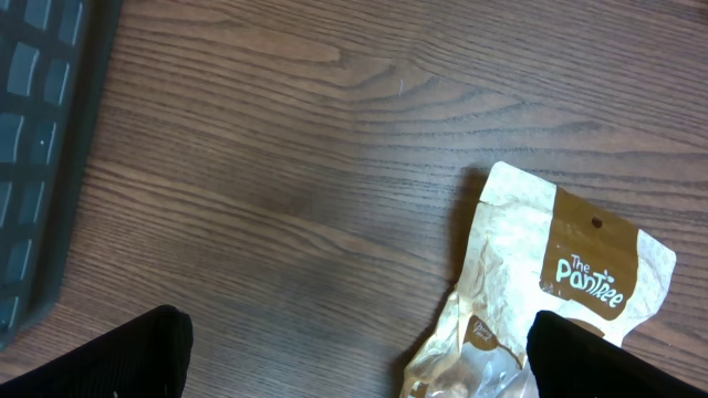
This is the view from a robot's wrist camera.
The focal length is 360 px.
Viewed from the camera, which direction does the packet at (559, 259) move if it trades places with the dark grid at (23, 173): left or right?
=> left
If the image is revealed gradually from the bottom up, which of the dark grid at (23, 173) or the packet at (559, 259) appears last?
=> the dark grid
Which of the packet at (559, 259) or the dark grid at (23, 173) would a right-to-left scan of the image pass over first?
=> the packet
